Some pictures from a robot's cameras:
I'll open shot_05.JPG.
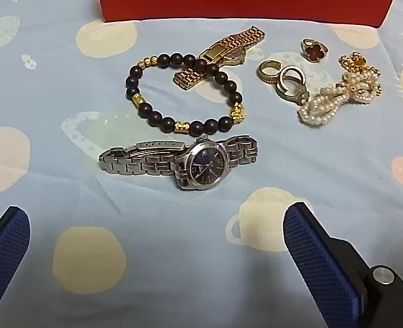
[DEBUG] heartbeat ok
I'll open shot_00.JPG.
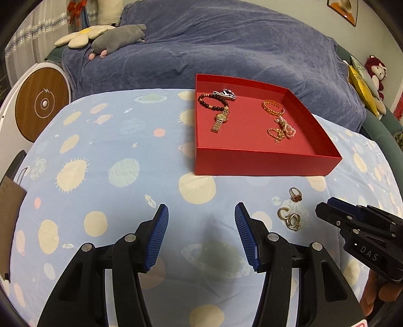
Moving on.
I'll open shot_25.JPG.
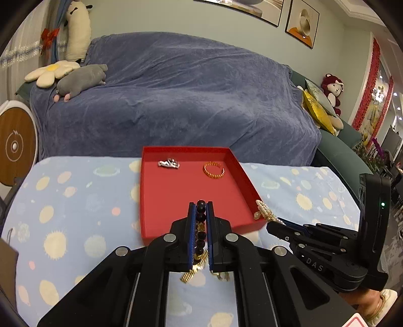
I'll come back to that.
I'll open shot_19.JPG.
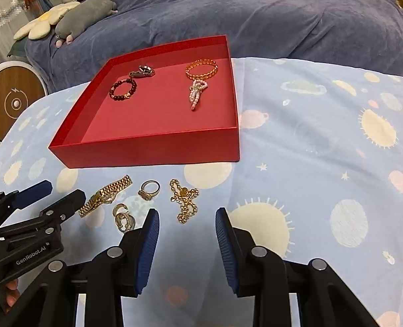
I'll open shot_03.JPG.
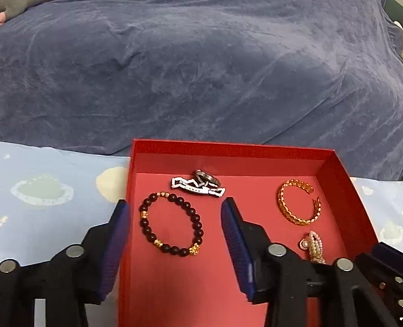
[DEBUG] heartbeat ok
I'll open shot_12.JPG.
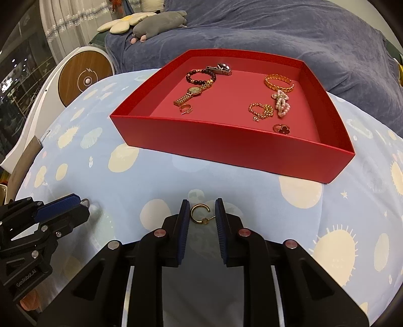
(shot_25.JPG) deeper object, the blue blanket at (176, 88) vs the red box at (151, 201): blue blanket
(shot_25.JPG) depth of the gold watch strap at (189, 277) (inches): 8.3
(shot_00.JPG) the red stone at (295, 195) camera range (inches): 7.5
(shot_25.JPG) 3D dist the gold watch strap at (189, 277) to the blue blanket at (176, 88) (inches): 42.3
